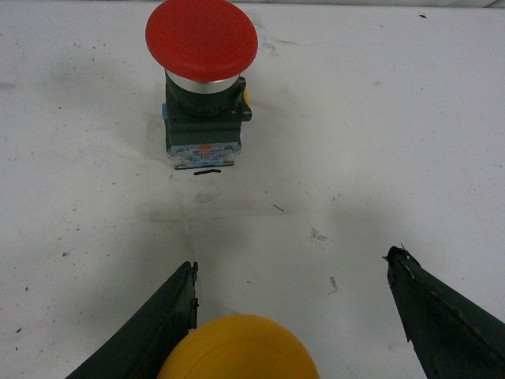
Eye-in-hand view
lateral correction for the red-capped button = left
Cam view up-or-down from the gripper's centerline for the red-capped button = up
the yellow cap at (245, 347) from gripper fingertips = 4 cm
tool tip to the red-capped button along axis = 4 cm
